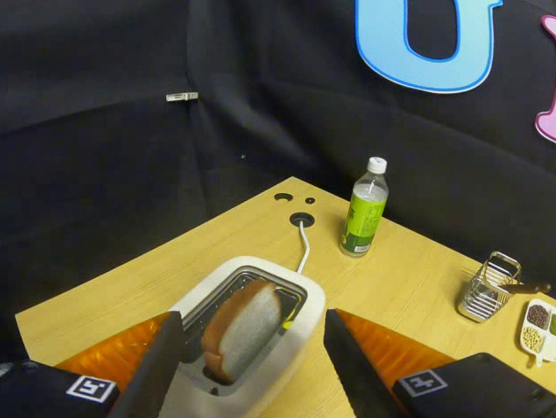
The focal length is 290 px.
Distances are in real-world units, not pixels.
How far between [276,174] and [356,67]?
1.522 ft

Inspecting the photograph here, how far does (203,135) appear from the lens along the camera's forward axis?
930 millimetres

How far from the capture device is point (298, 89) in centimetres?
70.9

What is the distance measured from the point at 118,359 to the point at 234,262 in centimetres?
22.8

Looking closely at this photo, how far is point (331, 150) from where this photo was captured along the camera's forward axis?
743mm

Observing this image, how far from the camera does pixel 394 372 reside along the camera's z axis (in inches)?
3.21

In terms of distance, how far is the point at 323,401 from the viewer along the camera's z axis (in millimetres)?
298

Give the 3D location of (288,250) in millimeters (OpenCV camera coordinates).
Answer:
(22, 95, 578)

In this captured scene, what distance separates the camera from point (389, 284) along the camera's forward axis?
19.60 inches

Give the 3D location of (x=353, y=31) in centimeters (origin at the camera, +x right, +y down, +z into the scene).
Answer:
(18.0, -45.7, 52.5)

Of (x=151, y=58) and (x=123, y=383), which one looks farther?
(x=151, y=58)

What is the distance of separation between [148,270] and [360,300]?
1.277ft

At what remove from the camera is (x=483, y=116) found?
449mm

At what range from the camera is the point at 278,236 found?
62.1 centimetres

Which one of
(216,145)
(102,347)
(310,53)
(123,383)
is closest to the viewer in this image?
(123,383)

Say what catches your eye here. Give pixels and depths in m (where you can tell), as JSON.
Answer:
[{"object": "wire holder", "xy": [486, 289]}, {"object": "white toaster", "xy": [248, 390], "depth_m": 0.179}, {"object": "green-labelled bottle", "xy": [364, 209], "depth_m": 0.503}, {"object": "wooden table", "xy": [415, 280], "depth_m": 0.504}]

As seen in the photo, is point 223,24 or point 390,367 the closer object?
point 390,367

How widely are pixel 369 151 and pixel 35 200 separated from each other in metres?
0.899
